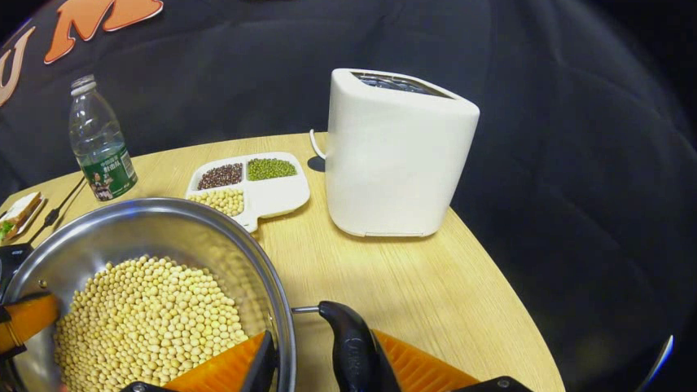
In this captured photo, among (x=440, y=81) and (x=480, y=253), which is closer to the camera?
(x=480, y=253)

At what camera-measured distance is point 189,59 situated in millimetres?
382

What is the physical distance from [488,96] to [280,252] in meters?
0.73

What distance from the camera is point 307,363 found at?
14.3 centimetres

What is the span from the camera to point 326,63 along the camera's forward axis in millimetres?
495

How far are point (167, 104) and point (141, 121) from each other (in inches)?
3.04

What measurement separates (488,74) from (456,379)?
0.82 m

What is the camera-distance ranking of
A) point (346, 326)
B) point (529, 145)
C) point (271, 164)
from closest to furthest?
1. point (346, 326)
2. point (271, 164)
3. point (529, 145)

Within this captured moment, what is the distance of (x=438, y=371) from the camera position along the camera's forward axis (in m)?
0.08

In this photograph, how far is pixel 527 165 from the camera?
0.55m

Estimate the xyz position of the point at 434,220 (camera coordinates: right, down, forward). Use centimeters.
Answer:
(8.8, 2.6, 25.6)

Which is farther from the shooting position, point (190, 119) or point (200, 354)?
point (190, 119)

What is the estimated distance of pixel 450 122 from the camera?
0.20 m

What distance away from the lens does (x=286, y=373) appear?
3.45 inches

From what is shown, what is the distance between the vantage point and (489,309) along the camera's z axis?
19.5cm

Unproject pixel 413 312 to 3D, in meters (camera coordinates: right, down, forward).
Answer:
(0.056, 0.106, 0.191)

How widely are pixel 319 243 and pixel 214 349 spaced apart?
0.15 m

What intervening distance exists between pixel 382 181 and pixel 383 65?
45.5 cm

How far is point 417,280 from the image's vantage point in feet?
0.73

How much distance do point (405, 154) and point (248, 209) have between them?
0.17m

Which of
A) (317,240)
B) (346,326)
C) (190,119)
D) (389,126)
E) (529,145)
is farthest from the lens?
(529,145)

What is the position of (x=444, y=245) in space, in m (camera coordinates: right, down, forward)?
(0.107, 0.059, 0.268)
